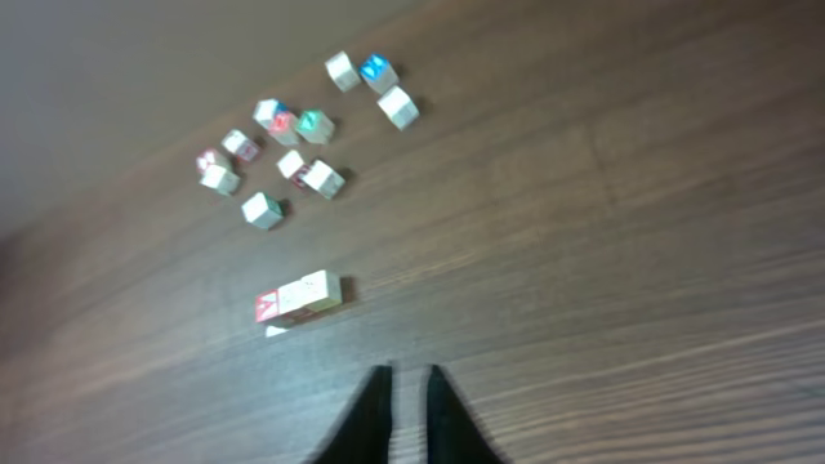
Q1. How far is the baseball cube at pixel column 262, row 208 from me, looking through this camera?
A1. 0.502 meters.

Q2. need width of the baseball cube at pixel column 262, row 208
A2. 0.042 meters.

